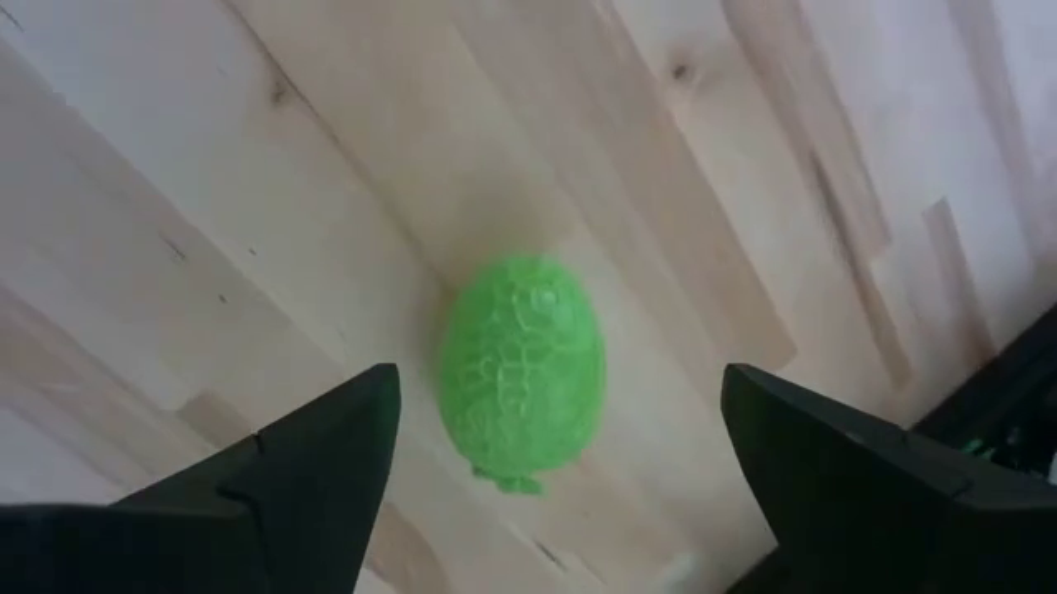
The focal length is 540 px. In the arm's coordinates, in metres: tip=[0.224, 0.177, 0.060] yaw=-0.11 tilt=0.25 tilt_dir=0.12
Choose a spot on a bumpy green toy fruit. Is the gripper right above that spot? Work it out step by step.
Bumpy green toy fruit: pixel (522, 348)
Spot straight below the gripper: (533, 328)
Error right in the image ≈ -0.003 m
Error up in the image ≈ -0.005 m
Image right, in the arm's axes = (cos(yaw), sin(yaw)) = (cos(-0.11), sin(-0.11)) = (0.994, -0.110)
Image up, in the arm's axes = (-sin(yaw), cos(yaw)) = (0.110, 0.994)
Move = error right × image right + error up × image up = -0.003 × (0.994, -0.110) + (-0.005) × (0.110, 0.994) = (-0.004, -0.005) m
Target = tip + move = (0.224, 0.177) + (-0.004, -0.005) = (0.220, 0.172) m
Length of the move = √((-0.004)² + (-0.005)²) = 0.006 m
Lined up (within 0.02 m)? 0.006 < 0.02, so yes
